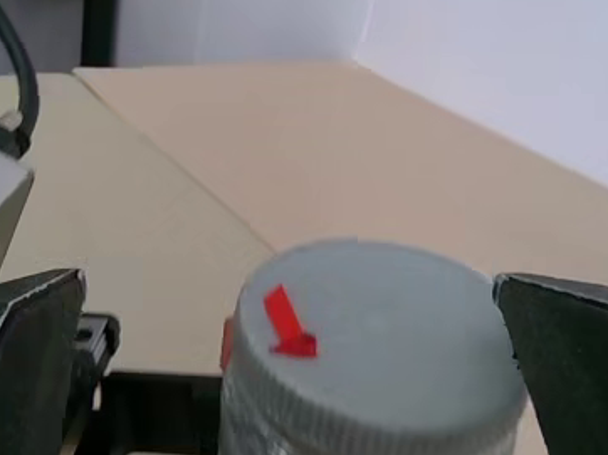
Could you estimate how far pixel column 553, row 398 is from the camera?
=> 9.1 cm
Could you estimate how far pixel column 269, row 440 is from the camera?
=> 10.3 cm
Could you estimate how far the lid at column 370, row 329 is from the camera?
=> 10.0 cm
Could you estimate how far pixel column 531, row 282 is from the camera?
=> 9.7 cm
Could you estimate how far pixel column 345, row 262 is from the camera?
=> 11.4 cm
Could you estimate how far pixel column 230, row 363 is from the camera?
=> 10.7 cm
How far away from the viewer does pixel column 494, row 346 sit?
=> 10.1 cm
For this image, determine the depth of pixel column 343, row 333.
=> 9.9 cm
